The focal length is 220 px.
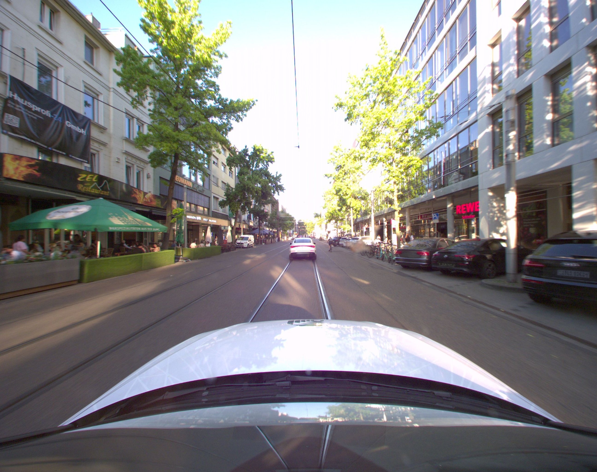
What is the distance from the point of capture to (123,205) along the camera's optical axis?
44.3 ft

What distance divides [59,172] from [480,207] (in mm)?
20394

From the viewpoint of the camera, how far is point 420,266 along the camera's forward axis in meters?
11.3

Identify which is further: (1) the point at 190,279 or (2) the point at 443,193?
(2) the point at 443,193

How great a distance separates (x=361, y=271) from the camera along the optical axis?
9884 millimetres

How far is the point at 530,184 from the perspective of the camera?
1105cm

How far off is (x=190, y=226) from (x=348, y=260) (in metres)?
21.8

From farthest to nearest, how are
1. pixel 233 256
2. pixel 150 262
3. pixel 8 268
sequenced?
pixel 233 256 > pixel 150 262 > pixel 8 268

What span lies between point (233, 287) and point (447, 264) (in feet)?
25.4

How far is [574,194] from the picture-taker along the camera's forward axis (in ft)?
24.8

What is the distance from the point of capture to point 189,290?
653 cm

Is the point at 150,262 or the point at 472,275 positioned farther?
the point at 150,262

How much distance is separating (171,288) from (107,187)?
1000 centimetres

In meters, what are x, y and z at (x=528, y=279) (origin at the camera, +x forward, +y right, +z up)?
(4.98, 5.04, -0.99)

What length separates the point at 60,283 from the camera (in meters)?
7.46

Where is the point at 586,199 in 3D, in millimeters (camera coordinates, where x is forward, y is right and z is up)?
(7233, 9182, 1125)

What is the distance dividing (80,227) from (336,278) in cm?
998

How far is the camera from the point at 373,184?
50.2 ft

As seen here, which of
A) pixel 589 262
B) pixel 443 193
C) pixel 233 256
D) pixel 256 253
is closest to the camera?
pixel 589 262

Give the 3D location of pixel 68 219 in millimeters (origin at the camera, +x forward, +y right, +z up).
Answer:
(8881, -9319, 616)

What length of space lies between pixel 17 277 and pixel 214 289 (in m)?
5.41

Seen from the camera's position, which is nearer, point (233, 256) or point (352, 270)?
point (352, 270)

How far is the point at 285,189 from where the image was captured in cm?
3066
